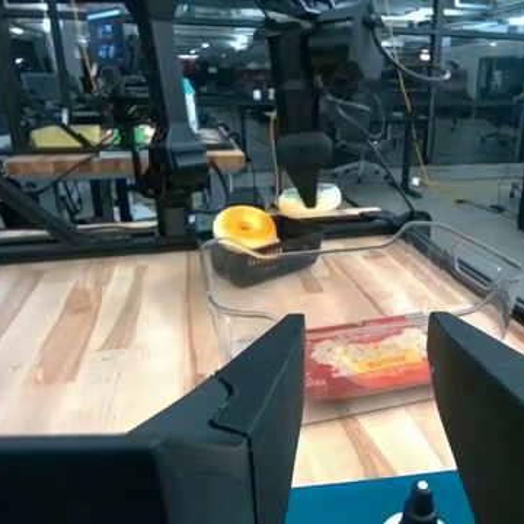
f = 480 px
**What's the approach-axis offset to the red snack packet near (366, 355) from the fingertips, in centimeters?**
26.0

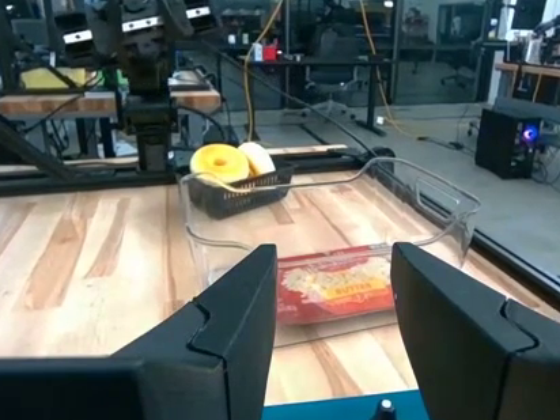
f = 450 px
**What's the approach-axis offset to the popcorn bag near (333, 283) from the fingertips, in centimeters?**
25.9

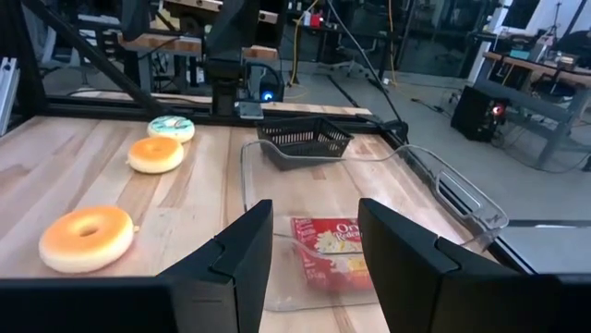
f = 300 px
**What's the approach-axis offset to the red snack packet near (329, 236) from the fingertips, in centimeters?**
20.6

